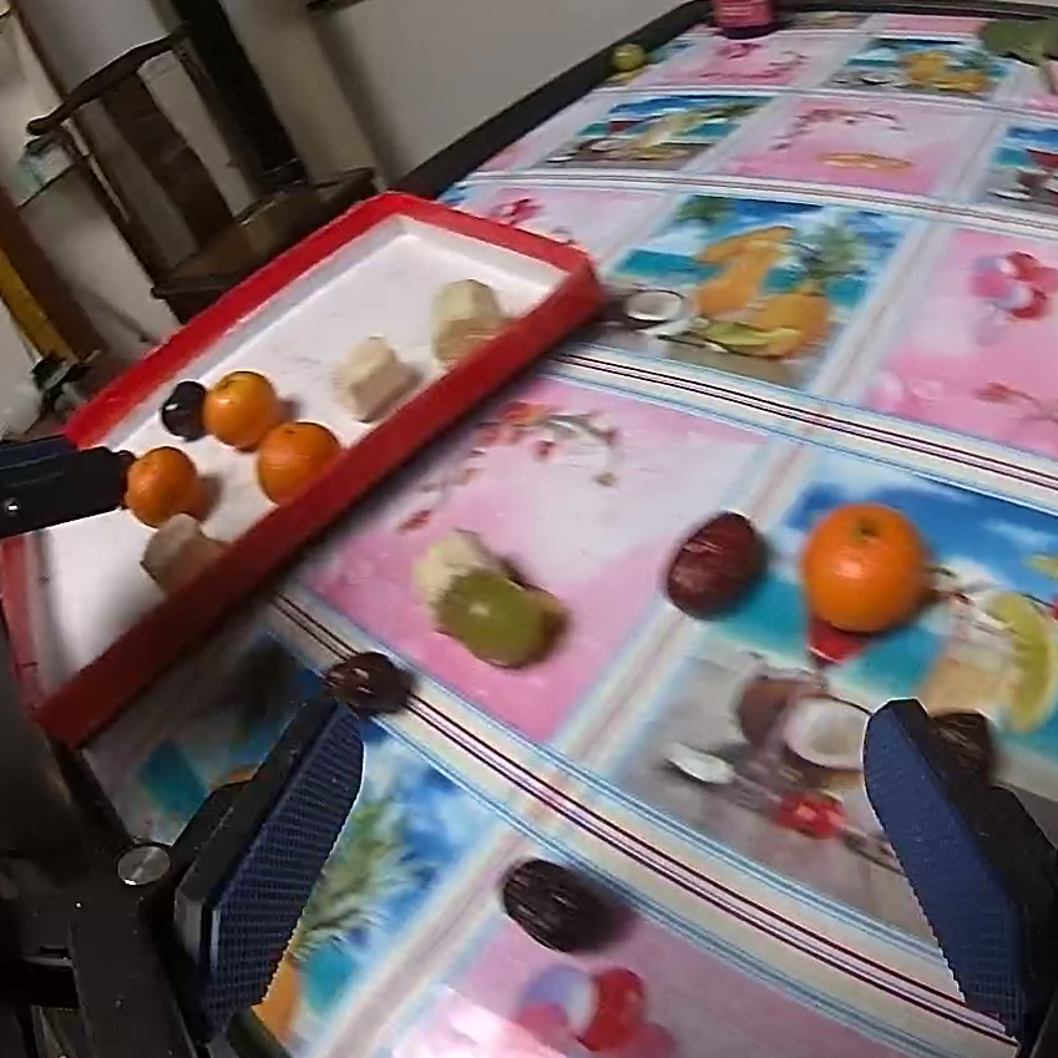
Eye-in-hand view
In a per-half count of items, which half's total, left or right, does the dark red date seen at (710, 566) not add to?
Left.
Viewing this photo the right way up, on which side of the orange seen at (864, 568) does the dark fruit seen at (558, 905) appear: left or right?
Left.
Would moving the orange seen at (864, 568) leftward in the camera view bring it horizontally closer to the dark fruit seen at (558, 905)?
Yes.
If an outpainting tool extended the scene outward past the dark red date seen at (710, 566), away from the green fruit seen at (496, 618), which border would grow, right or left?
Right.
